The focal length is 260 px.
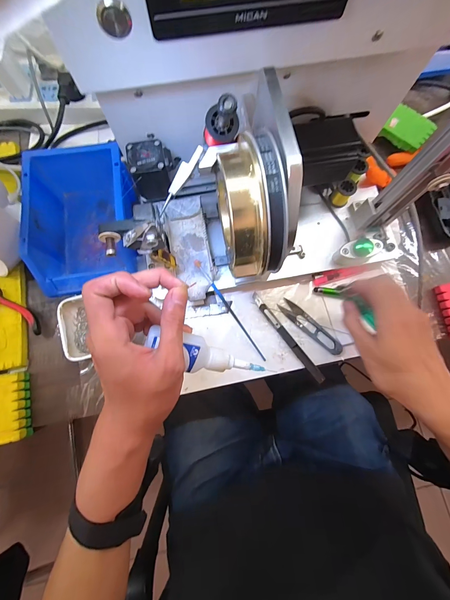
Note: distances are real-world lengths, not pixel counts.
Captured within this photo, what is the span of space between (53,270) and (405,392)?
429 millimetres

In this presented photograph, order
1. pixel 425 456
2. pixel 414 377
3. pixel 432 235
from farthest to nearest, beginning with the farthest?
pixel 432 235 > pixel 425 456 > pixel 414 377

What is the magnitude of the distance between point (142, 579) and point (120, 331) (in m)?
0.39

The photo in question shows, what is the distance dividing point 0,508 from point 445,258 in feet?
5.12

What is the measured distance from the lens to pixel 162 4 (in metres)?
0.17

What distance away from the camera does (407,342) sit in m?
0.26

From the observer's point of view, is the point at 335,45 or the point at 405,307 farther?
the point at 405,307

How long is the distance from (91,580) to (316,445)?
0.33 m

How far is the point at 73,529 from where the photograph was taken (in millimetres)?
216

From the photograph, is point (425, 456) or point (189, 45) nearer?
point (189, 45)

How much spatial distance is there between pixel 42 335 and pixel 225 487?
346 millimetres

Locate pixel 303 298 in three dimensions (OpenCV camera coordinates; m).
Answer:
(0.113, -0.002, 0.381)

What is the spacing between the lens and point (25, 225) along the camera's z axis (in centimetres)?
30.9

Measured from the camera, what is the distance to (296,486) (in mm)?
394

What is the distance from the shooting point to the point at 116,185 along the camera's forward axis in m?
0.32

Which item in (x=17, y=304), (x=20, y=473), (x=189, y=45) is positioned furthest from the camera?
(x=20, y=473)

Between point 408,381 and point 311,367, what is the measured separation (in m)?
0.12

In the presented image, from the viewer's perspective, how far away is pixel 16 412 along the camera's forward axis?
32.2 centimetres

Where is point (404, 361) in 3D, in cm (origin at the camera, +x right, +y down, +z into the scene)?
(17.3, 6.0, 25.6)

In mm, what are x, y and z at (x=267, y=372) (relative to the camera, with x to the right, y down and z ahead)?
(57, 98, 358)

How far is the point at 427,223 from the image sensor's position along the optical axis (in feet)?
1.32

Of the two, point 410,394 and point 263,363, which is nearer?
point 410,394

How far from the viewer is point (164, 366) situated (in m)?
0.19
